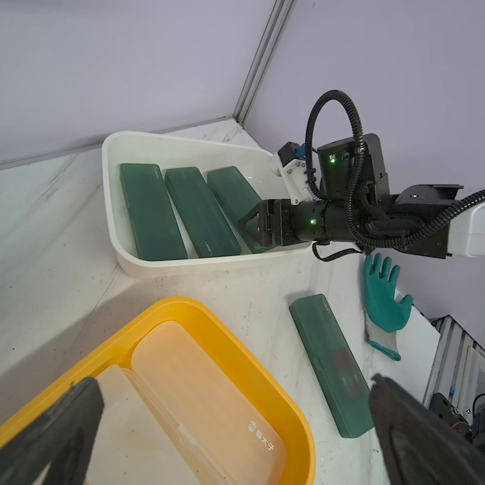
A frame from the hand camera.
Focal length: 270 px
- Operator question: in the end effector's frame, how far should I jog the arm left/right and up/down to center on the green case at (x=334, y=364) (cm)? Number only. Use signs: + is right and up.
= [+14.8, -27.2]
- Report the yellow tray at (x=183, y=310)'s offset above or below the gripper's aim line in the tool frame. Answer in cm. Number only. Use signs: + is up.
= -14.4
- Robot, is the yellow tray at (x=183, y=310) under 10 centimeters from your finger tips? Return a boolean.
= False
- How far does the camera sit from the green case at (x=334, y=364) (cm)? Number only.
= 43.0
